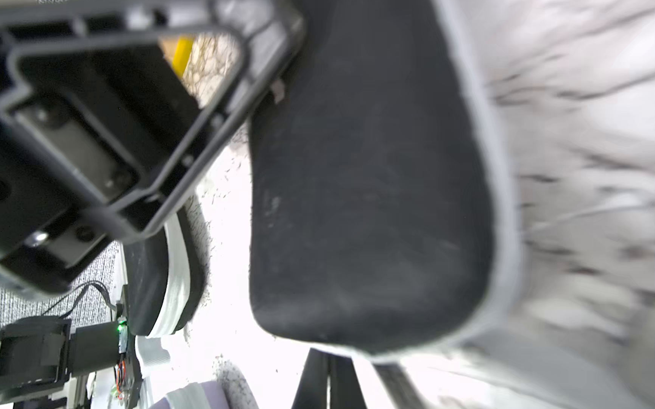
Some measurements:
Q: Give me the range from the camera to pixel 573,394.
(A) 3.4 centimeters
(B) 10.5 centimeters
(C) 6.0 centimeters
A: C
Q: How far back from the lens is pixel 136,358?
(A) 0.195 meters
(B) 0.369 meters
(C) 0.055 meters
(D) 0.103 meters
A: B
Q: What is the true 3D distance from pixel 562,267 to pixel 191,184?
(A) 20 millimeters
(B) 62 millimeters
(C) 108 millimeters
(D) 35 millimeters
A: C
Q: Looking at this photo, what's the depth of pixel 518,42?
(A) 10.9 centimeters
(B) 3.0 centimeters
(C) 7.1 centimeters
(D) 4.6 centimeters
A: C
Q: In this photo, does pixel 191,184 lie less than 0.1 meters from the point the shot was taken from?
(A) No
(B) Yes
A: B
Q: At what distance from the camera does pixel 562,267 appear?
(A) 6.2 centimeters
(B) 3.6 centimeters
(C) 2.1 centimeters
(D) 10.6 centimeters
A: A
